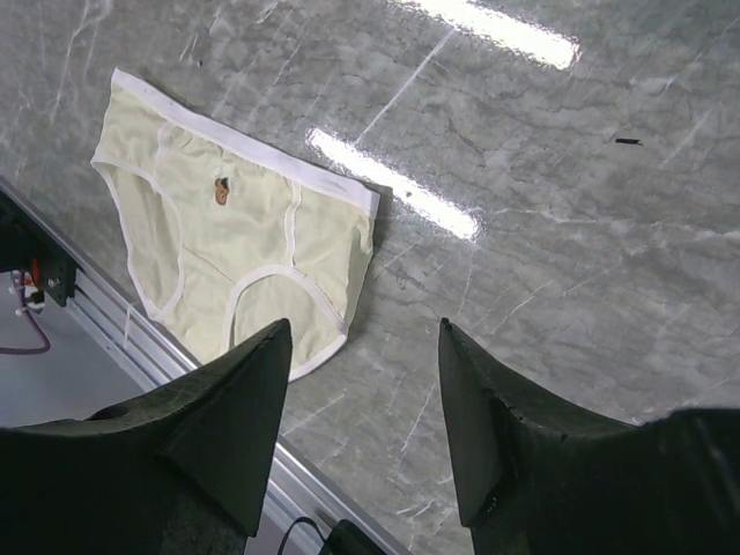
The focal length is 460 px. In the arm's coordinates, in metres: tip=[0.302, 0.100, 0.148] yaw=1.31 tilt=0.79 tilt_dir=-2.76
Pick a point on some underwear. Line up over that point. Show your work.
Underwear: at (245, 236)
Where the gripper would land: (496, 253)
Offset right in the image ≈ -0.196 m
Offset up in the image ≈ -0.008 m (measured in the arm's xy plane; from this camera angle, the point appears above the landing spot)
Image right, in the arm's axes = (cos(yaw), sin(yaw)) = (cos(1.31), sin(1.31)) = (0.258, 0.966)
Image up, in the arm's axes = (-sin(yaw), cos(yaw)) = (-0.966, 0.258)
Move = offset right · image right + offset up · image up = -0.196 · (0.258, 0.966) + (-0.008) · (-0.966, 0.258) = (-0.043, -0.191) m
Goal = tip + move = (0.302, 0.100) + (-0.043, -0.191) = (0.259, -0.091) m
Length of the move = √((-0.043)² + (-0.191)²) = 0.196 m
Lined up already (within 0.02 m)? 0.196 ≥ 0.02, so no
